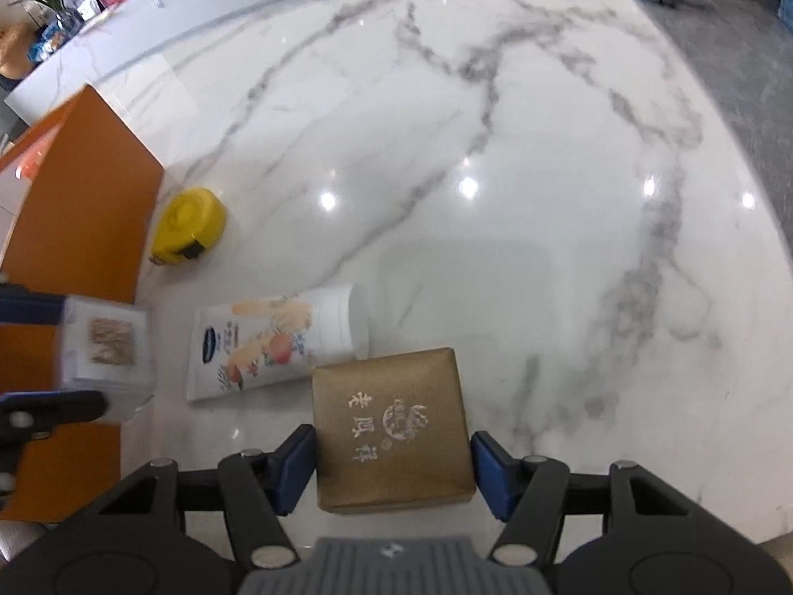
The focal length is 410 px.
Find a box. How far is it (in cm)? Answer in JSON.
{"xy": [388, 417], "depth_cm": 13.4}
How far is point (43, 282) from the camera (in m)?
0.171
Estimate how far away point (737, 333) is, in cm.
17.3
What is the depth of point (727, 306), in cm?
17.9
